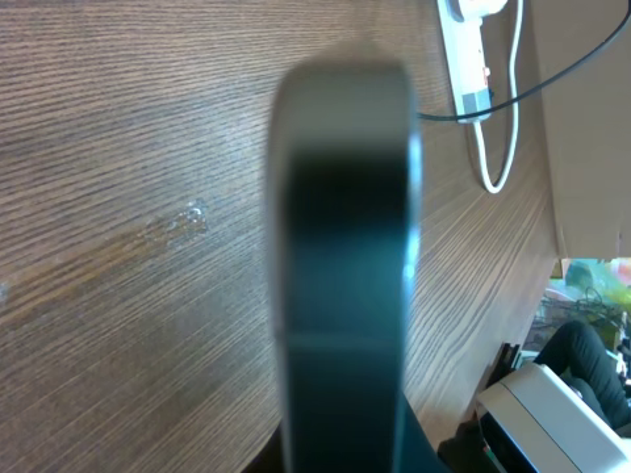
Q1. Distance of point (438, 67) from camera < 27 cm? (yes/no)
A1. no

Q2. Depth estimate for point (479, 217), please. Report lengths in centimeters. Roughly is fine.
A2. It's 50 cm away.

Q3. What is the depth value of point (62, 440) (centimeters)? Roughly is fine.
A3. Its depth is about 17 cm.

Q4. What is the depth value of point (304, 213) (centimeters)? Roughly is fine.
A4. I'd say 4 cm.

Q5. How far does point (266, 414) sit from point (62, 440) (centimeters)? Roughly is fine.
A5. Roughly 10 cm.

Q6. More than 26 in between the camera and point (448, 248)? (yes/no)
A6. no

